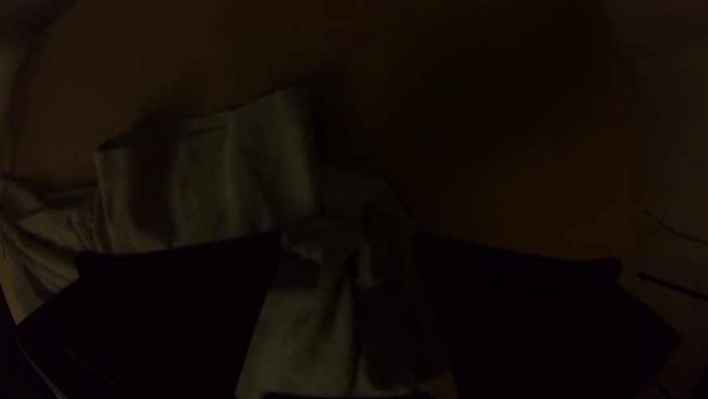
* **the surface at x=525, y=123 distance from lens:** 0.15 metres.
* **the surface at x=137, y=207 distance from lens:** 0.13 metres.
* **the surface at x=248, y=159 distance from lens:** 0.13 metres.
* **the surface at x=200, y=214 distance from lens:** 0.13 metres.
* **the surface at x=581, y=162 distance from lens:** 0.15 metres.
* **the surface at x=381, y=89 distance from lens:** 0.14 metres.
